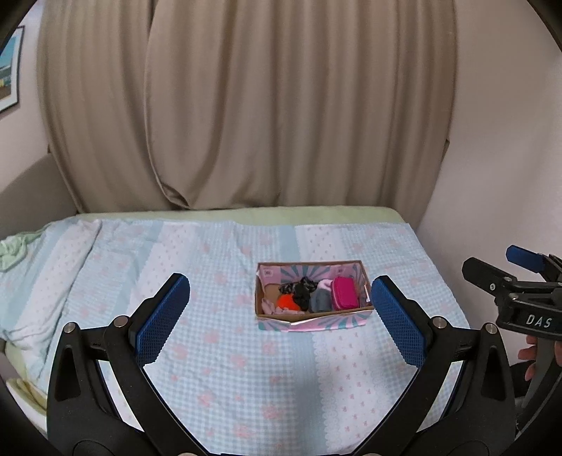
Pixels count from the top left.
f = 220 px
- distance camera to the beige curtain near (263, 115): 0.777 m
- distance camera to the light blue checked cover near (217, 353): 0.474 m
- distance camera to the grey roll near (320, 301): 0.548 m
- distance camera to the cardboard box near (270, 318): 0.487 m
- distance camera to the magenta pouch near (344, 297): 0.543 m
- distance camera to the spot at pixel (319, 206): 1.024 m
